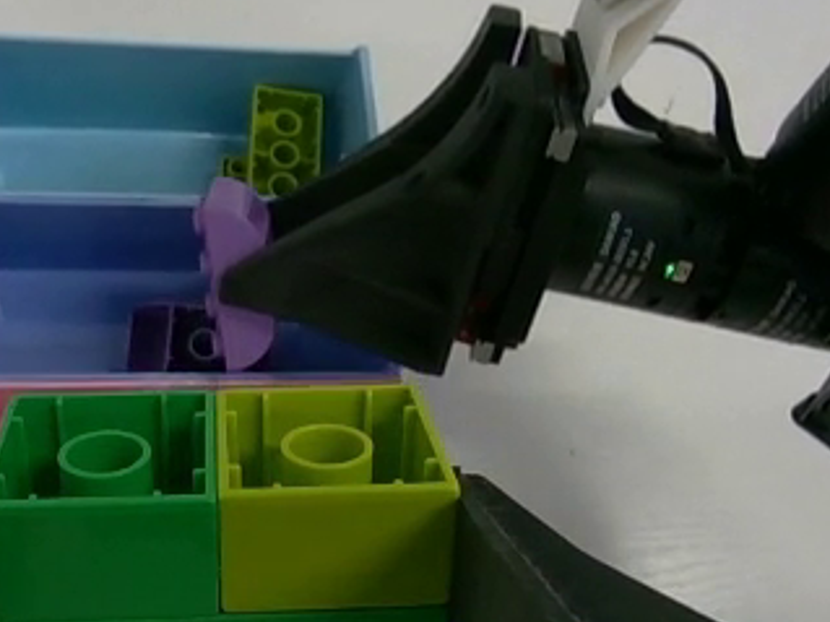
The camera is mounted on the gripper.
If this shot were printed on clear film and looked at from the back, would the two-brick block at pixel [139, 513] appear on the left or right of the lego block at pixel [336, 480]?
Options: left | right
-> right
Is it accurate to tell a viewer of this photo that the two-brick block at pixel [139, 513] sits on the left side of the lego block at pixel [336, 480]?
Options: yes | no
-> yes
